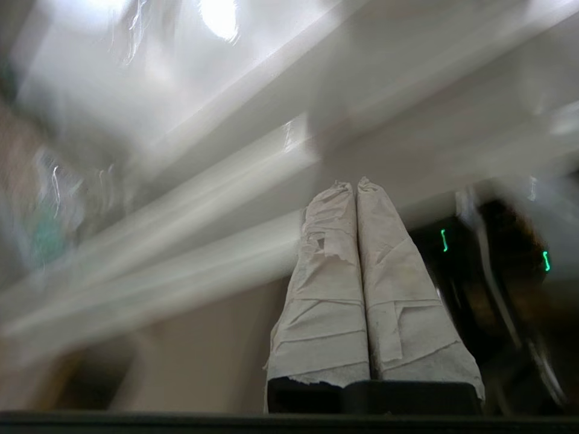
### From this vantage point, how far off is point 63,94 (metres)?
0.45 metres

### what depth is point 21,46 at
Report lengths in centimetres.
42 centimetres

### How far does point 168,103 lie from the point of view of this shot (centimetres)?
42 centimetres

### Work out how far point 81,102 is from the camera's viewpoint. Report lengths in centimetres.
45 centimetres

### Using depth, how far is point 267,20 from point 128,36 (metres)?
0.14 metres

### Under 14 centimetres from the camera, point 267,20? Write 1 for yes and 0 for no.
0

